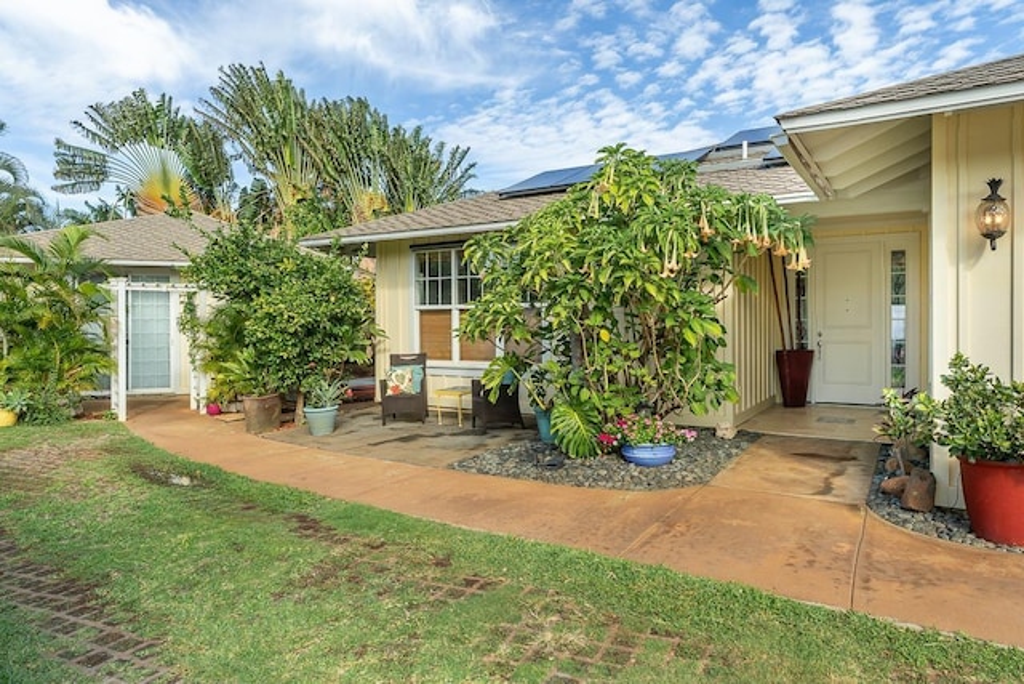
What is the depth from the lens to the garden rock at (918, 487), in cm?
400.4
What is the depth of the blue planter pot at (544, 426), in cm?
638.1
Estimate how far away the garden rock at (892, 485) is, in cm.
428.5
